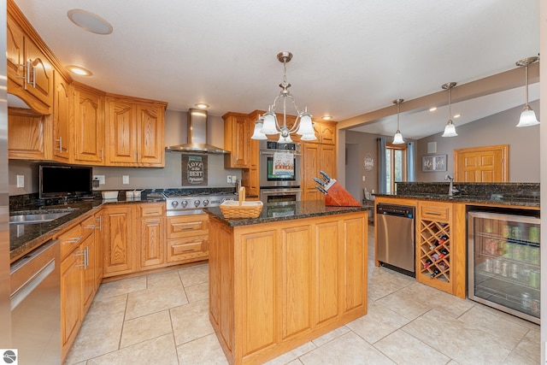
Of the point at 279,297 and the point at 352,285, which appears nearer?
the point at 279,297

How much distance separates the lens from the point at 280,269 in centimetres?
154

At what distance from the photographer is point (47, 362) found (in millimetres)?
1199

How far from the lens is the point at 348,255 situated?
1870mm

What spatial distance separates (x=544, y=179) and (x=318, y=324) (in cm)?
162

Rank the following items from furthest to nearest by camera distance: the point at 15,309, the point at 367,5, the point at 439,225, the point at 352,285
the point at 439,225
the point at 352,285
the point at 367,5
the point at 15,309

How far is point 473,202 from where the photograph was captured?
2207mm

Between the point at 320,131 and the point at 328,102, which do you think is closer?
the point at 328,102

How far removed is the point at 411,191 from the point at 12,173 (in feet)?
14.7

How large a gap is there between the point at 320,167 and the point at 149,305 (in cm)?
323

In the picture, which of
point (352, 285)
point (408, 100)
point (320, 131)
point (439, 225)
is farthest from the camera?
point (320, 131)

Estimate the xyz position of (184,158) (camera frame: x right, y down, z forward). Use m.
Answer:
(-1.46, -0.39, 3.77)

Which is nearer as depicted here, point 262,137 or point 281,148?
point 262,137

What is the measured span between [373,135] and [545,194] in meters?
5.50

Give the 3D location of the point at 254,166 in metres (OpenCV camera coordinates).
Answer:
(-0.31, -0.26, 3.75)

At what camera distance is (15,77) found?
1507 millimetres

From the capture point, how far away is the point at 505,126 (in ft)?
18.1

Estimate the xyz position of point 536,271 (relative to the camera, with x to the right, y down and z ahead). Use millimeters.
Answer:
(2267, 767, 1991)

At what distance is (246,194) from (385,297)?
2.40 metres

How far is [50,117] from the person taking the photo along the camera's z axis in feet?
6.79

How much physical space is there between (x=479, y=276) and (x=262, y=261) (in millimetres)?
2252

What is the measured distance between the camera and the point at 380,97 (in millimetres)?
3174

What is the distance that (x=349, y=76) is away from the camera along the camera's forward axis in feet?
8.19
